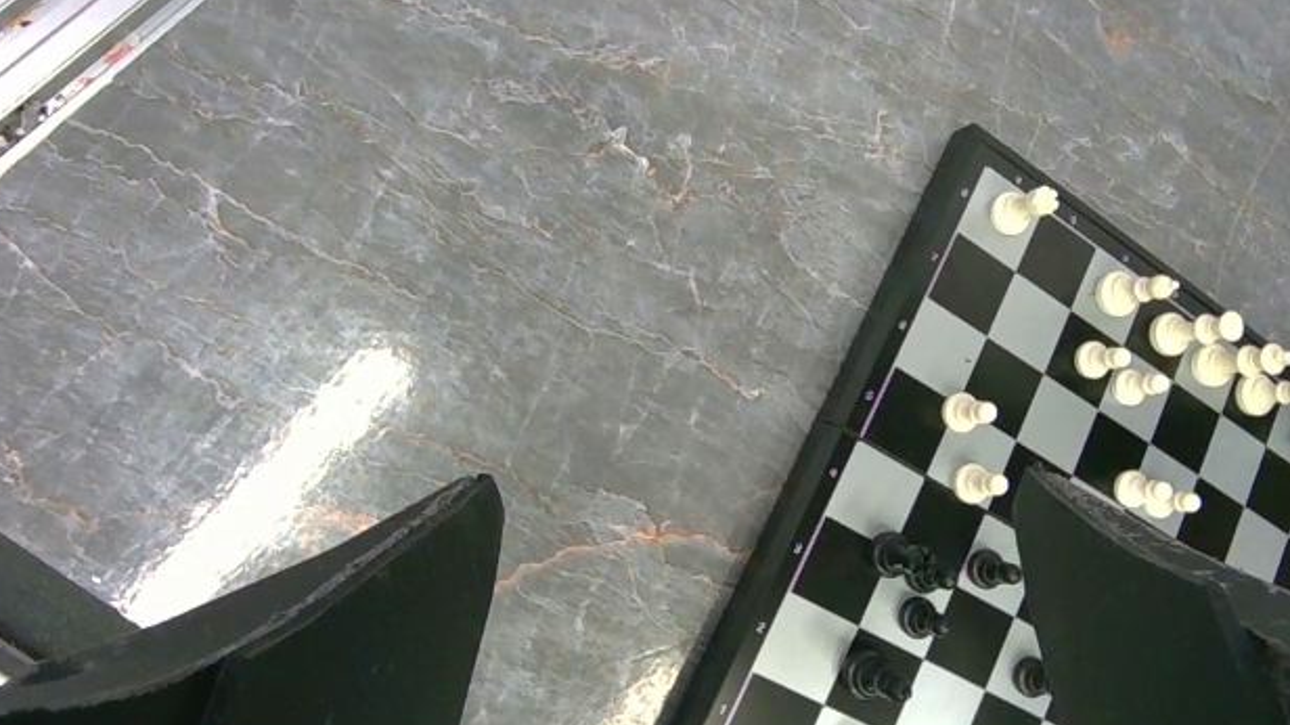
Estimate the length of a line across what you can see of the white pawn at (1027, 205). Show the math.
Physical size: about 3.0 cm
Edges: (992, 223), (1055, 192)
Size in the image = sqrt((1055 - 992)^2 + (223 - 192)^2) = 70 px
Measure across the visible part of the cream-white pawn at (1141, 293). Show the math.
Physical size: about 3.2 cm
Edges: (1096, 293), (1173, 293)
Size in the image = 1173 - 1096 = 77 px
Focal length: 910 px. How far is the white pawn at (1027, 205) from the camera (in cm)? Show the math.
Depth = focal length * physical size / size in the image = 910 * 3.0 / 70 = 39.0 cm
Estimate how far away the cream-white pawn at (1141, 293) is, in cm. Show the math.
Depth = focal length * physical size / size in the image = 910 * 3.2 / 77 = 37.8 cm
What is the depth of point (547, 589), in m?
0.322
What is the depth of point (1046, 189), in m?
0.356
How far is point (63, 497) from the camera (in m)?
0.272
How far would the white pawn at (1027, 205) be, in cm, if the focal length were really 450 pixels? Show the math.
Depth = focal length * physical size / size in the image = 450 * 3.0 / 70 = 19.3 cm
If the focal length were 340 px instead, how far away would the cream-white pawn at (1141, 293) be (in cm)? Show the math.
Depth = focal length * physical size / size in the image = 340 * 3.2 / 77 = 14.1 cm
